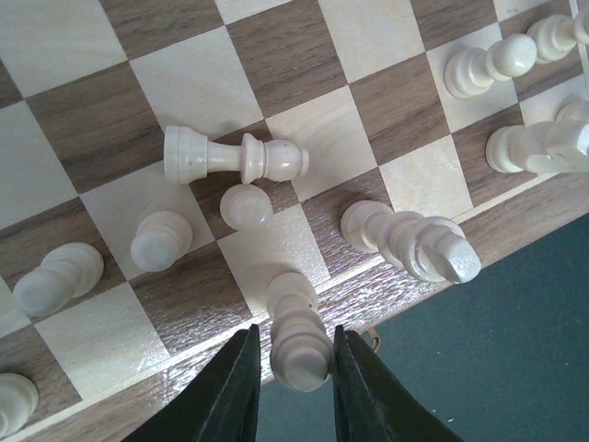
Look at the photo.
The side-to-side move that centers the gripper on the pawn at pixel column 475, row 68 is 5.7cm to the right.
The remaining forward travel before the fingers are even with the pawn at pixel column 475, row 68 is 5.5cm.
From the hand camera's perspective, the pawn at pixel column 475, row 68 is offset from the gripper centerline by 6.6cm up.
